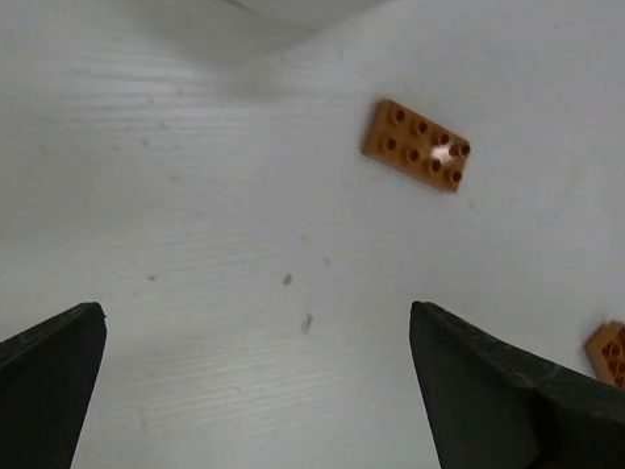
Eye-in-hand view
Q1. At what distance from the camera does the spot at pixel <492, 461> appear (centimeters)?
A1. 10 centimeters.

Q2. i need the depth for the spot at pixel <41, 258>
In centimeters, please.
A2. 22 centimeters.

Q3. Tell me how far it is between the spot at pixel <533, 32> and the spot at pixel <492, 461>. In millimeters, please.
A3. 312 millimeters.

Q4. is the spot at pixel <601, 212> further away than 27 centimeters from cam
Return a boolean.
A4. True

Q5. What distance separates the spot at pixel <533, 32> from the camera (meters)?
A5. 0.34 meters.

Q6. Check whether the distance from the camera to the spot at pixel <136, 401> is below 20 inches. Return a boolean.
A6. True

